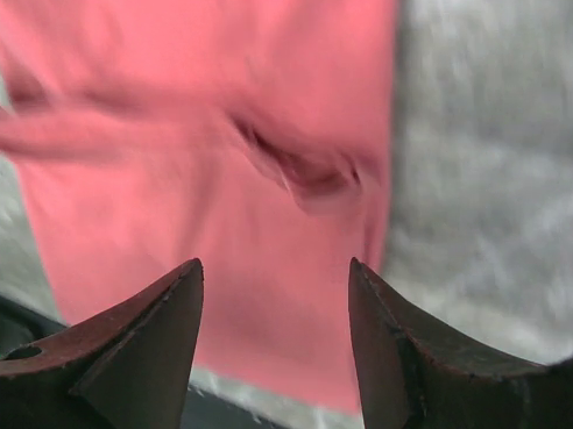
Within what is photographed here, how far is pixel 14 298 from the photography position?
0.408m

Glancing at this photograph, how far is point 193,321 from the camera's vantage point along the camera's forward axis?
13.7 centimetres

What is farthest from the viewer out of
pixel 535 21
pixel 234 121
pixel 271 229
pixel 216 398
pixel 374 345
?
pixel 216 398

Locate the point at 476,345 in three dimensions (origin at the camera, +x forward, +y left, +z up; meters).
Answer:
(0.081, -0.034, -0.023)

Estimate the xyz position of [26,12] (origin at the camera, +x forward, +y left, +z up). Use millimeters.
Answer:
(240, 138, 107)

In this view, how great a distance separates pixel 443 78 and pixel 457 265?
0.319ft

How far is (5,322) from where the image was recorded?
1.363ft

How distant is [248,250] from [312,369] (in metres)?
0.098

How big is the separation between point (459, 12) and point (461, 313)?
155 mm

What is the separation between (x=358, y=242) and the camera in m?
0.245

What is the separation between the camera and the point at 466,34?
182mm

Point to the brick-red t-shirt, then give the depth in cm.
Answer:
(199, 55), 22.6 cm

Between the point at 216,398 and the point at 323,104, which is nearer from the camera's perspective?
the point at 323,104

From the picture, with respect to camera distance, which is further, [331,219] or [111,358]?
[331,219]

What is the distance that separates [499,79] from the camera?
18.6 cm

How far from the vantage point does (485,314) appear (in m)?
0.245

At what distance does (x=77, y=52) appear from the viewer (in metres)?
0.244

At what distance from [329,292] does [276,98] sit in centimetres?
11.6
